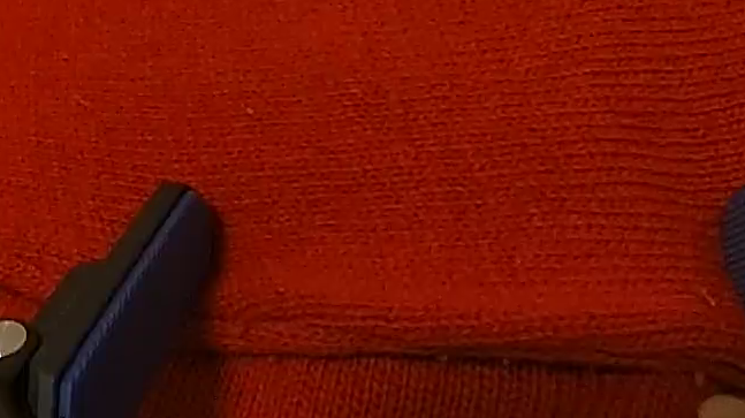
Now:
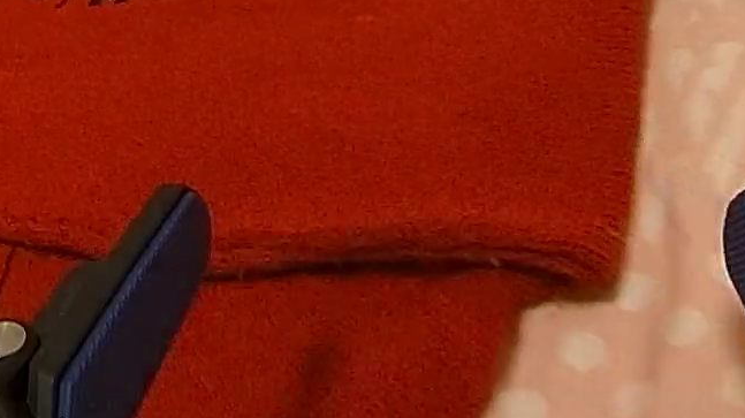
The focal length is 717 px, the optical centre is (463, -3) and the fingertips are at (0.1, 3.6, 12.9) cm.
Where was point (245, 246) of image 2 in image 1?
[241, 270]
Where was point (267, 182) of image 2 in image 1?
[273, 167]
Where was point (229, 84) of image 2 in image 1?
out of view
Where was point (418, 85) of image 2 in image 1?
[498, 17]
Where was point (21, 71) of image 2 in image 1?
out of view
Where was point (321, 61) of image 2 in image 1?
out of view
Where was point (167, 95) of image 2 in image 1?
[120, 8]
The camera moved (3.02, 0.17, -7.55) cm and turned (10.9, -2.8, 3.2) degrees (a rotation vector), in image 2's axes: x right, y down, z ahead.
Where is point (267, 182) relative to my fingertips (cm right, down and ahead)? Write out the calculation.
Match in image 1: (273, 167)
Lens distortion: small
Corrected for the turn = (273, 167) rotated by (-10.9, 2.8, -3.2) degrees = (313, 327)
Shift in y = 327 - 182 = 145 px
Pixels from centre = 327 - (-3) = 330 px
Depth = (focal length * move down - pixels from centre * move ahead) / shift = (717 * 0.17 - 330 * (-7.55)) / 145 = (121.89 - (-2491.5)) / 145 = 2613.39 / 145 = 18.0 cm
Right of the camera ≈ -5.2 cm
Down from the camera ≈ 4.9 cm
From the fingertips = (right, down, depth) - fingertips = (-5.2, 4.9, 18.0) - (0.1, 3.6, 12.9) = (-5.3, 1.3, 5.1) cm
Would the fingertips close on that exact spot? no
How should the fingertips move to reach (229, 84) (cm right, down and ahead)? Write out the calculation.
Match in image 1: out of view, so can't triangulate
Depth by eye ≈ 20.9 cm
Right of the camera ≈ -7.1 cm
Down from the camera ≈ 2.6 cm
From the fingertips = (right, down, depth) - fingertips = (-7.1, 2.6, 20.9) - (0.1, 3.6, 12.9) = (-7.2, -1.0, 8.0) cm
Would the fingertips close on that exact spot? no
